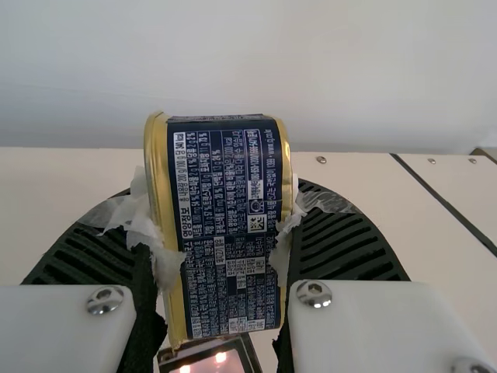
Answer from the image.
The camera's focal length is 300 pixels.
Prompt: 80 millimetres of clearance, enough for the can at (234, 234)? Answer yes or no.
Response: yes

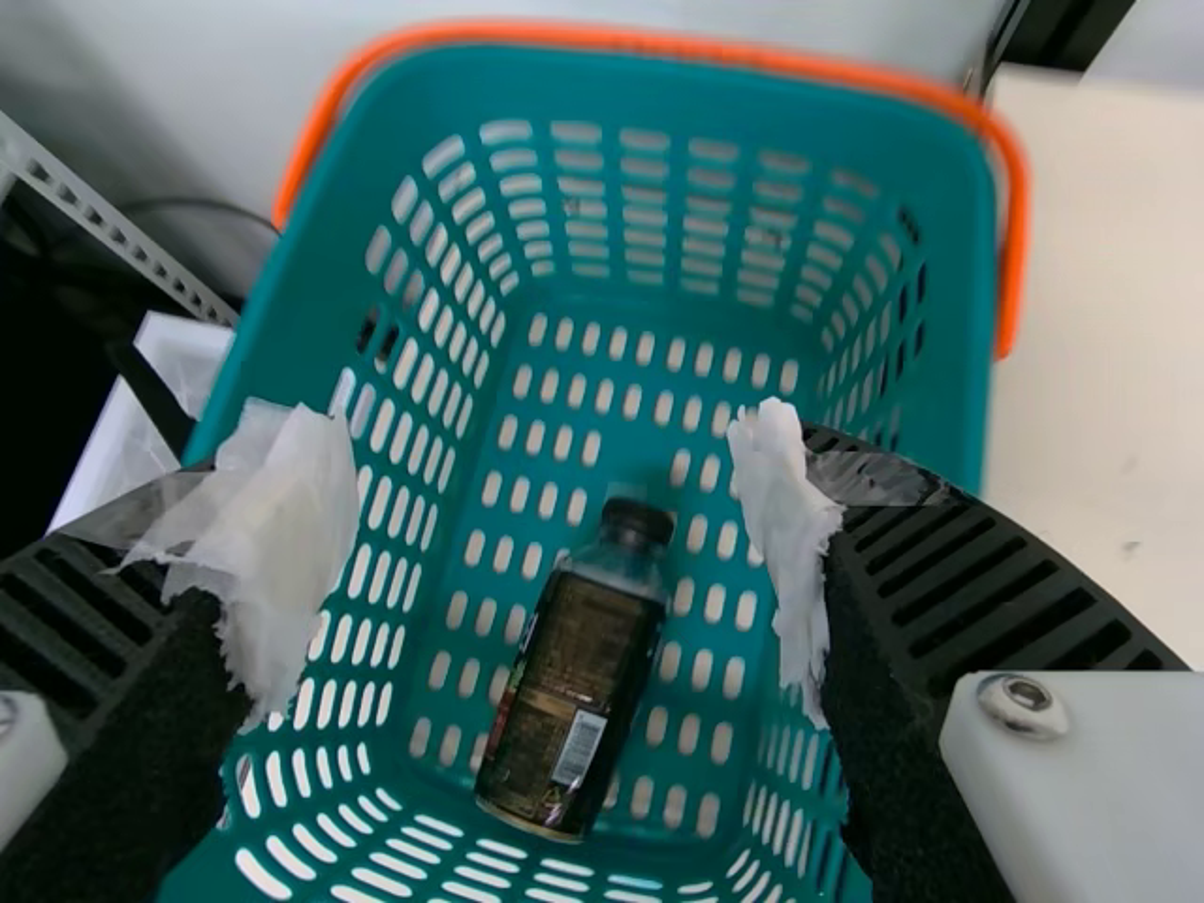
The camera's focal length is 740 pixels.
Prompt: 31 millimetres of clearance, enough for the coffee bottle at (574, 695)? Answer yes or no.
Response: no

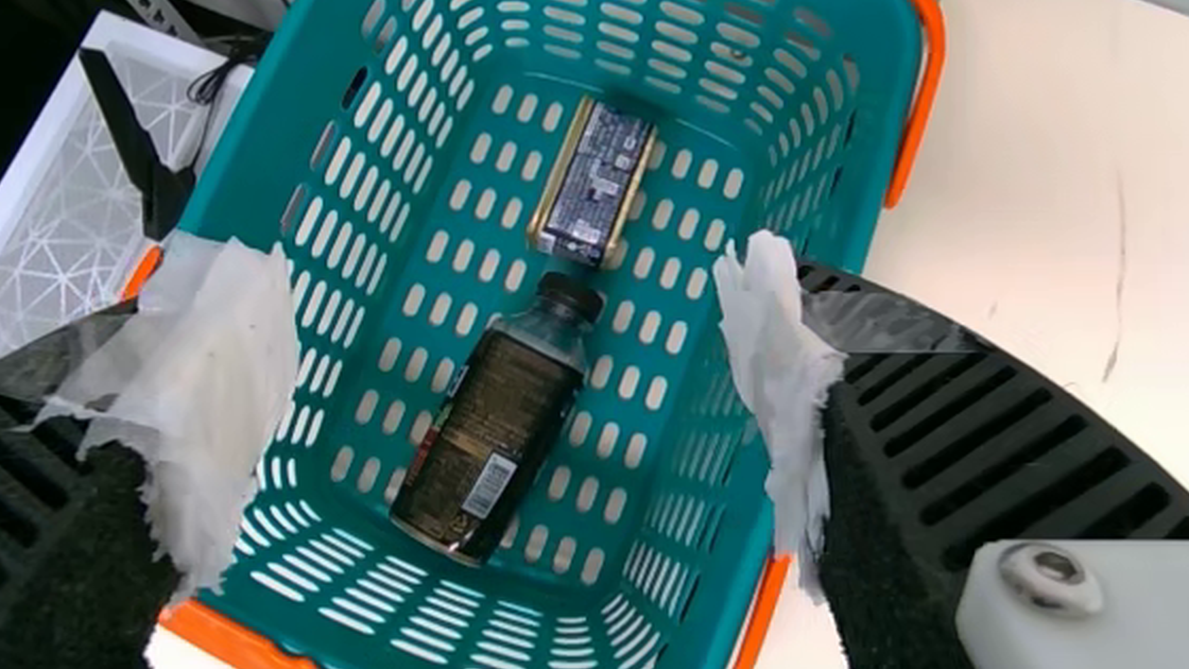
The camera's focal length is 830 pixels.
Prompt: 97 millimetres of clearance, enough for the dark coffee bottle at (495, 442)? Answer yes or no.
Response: yes

